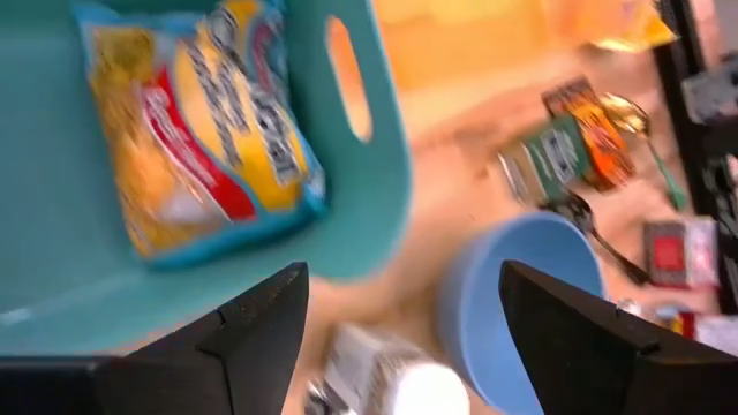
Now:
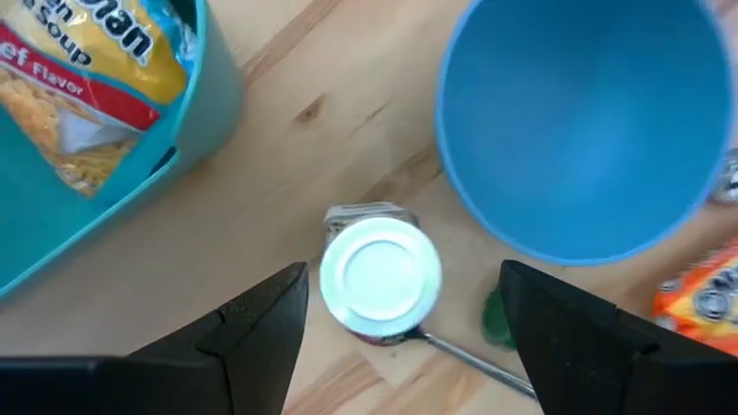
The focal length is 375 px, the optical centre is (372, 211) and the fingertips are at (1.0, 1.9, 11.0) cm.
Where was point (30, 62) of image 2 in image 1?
[181, 144]
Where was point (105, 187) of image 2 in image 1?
[163, 254]
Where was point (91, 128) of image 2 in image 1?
[196, 209]
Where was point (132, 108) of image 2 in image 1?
[241, 207]
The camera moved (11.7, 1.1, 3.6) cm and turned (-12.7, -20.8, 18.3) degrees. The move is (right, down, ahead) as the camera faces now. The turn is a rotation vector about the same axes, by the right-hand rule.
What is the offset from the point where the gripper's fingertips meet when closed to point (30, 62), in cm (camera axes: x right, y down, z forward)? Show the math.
Match in image 1: (181, 144)
Lens distortion: small
Without the rotation = (181, 144) rotated by (12.7, 20.8, -18.3) degrees = (302, 107)
Shift in x = 302 - 30 = 272 px
Pixels from centre = 302 - 372 = -70 px
Depth = (focal length · move right - pixels from centre · move ahead) / shift = (375 · 11.7 - (-70) · 3.6) / 272 = (4387.5 - (-252)) / 272 = 4639.5 / 272 = 17.1 cm
Right of the camera ≈ -15.8 cm
Down from the camera ≈ -6.9 cm
Offset = (right, down, depth) - fingertips = (-15.8, -6.9, 17.1) - (1.0, 1.9, 11.0) = (-16.8, -8.8, 6.1) cm
If I closed now, would that point be between the fingertips? no
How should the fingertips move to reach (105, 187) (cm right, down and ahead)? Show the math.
Match in image 1: (163, 254)
Lens distortion: small
Without the rotation = (163, 254) rotated by (12.7, 20.8, -18.3) degrees = (325, 206)
Shift in x = 325 - 105 = 220 px
Pixels from centre = 325 - 372 = -47 px
Depth = (focal length · move right - pixels from centre · move ahead) / shift = (375 · 11.7 - (-47) · 3.6) / 220 = (4387.5 - (-169.2)) / 220 = 4556.7 / 220 = 20.7 cm
Right of the camera ≈ -14.9 cm
Down from the camera ≈ -1.3 cm
Offset = (right, down, depth) - fingertips = (-14.9, -1.3, 20.7) - (1.0, 1.9, 11.0) = (-15.9, -3.2, 9.7) cm
If I closed now, would that point be between the fingertips? no
